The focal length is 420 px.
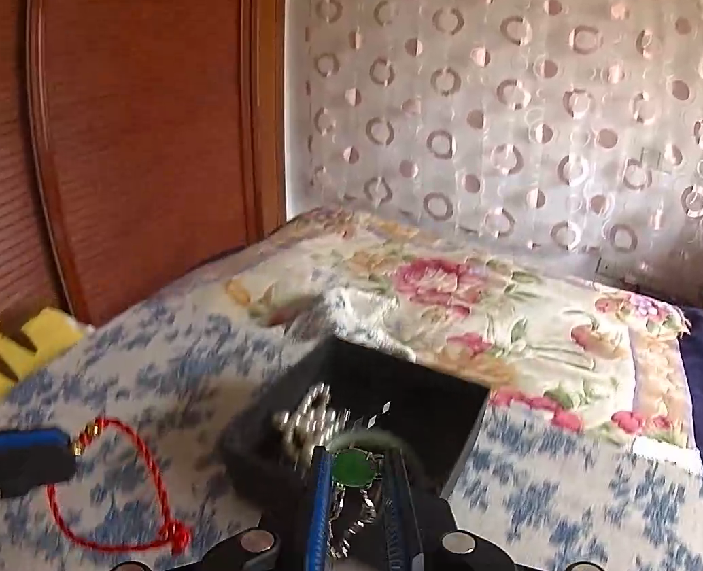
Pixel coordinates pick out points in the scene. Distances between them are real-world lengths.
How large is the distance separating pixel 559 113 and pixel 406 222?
3.270 feet

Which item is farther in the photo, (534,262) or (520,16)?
(534,262)

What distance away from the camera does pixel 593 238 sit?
1.79m

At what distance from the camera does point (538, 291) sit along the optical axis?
1.14 meters

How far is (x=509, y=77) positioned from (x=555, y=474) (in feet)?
6.25

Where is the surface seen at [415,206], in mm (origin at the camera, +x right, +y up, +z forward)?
(330, 423, 2170)

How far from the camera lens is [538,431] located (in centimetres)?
29.6

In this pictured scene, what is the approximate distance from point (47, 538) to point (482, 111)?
6.831ft

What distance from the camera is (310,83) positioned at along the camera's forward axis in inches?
83.78

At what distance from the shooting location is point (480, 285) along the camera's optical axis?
1.16m

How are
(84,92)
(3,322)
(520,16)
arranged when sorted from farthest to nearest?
(520,16)
(84,92)
(3,322)

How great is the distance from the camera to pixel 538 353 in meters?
0.88

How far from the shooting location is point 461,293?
3.677ft

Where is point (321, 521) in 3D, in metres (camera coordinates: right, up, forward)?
(-0.007, -0.051, 0.081)

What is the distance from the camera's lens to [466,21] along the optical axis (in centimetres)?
165.2

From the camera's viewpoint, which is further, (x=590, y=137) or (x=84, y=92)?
(x=590, y=137)

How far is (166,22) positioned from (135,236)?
1.973 feet

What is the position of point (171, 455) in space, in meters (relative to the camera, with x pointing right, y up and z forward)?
(-0.137, -0.123, 0.275)

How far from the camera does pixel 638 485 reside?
9.38 inches

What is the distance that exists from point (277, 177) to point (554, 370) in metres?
1.95

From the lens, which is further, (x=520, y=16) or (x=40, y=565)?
(x=520, y=16)

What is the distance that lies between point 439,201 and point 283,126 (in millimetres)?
989

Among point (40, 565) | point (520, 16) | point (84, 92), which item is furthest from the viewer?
point (520, 16)
